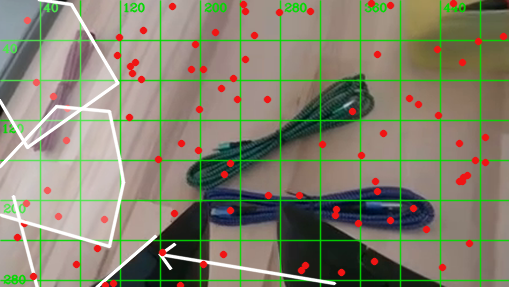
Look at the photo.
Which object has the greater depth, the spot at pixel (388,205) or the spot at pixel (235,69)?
spot at pixel (235,69)

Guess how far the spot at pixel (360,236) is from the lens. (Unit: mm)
275

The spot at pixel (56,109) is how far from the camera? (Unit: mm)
408

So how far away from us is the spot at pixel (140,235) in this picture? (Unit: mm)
320

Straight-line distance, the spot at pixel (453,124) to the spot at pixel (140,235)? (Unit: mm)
268

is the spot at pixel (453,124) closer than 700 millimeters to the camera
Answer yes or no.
yes

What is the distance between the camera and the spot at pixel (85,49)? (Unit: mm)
450

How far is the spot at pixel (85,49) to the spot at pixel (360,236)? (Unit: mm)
383

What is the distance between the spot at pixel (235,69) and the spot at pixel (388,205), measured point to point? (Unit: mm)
196

